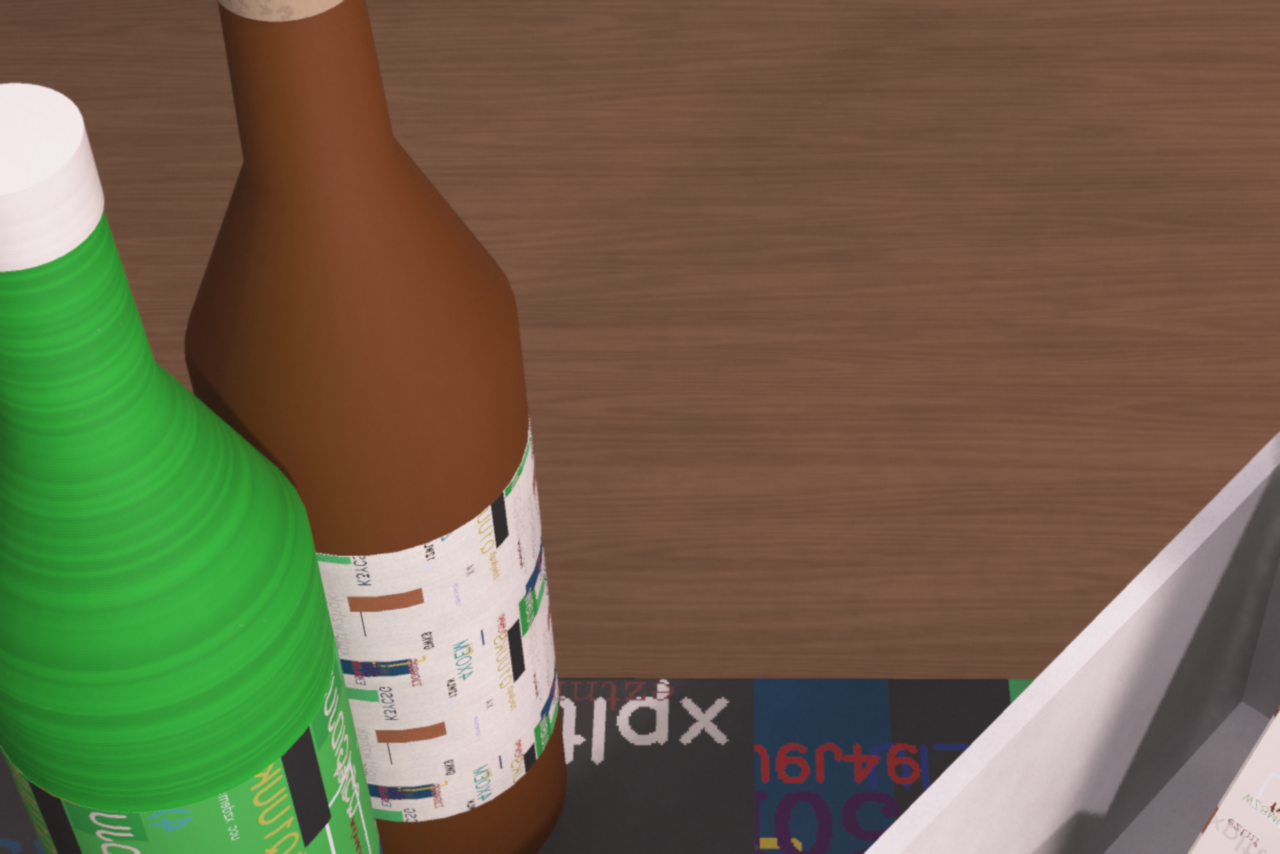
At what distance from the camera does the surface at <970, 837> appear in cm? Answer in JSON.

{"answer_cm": 54}

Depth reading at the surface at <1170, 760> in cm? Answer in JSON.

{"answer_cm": 64}

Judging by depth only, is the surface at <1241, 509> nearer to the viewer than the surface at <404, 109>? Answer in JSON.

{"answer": true}

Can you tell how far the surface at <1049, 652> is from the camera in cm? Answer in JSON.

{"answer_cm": 151}

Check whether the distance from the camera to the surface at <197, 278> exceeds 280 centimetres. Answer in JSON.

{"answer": false}

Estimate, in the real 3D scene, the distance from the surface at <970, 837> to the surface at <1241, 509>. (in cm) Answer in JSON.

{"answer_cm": 11}

